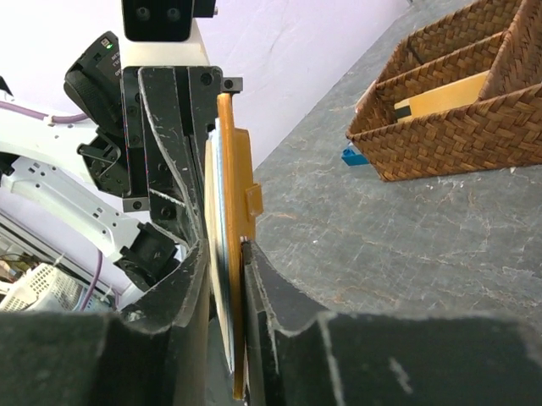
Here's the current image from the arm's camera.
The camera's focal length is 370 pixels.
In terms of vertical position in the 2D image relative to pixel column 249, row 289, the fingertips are further up.
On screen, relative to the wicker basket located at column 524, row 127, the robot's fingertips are lower.
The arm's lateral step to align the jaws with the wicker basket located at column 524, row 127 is 23.1 cm to the right.
